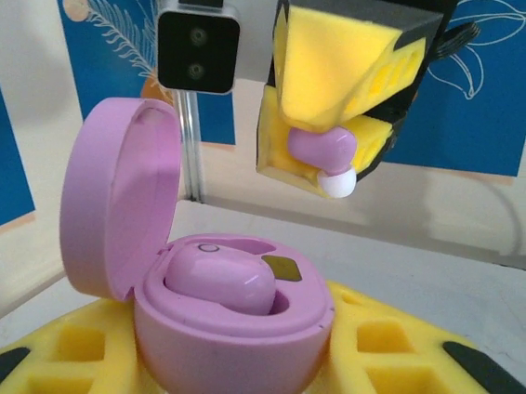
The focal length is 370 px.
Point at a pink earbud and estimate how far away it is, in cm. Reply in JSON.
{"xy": [230, 277], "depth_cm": 6.4}
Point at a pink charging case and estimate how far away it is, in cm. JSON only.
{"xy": [201, 347], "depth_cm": 5.6}
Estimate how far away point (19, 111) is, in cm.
55.3
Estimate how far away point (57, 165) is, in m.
0.62
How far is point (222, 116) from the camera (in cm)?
84.4
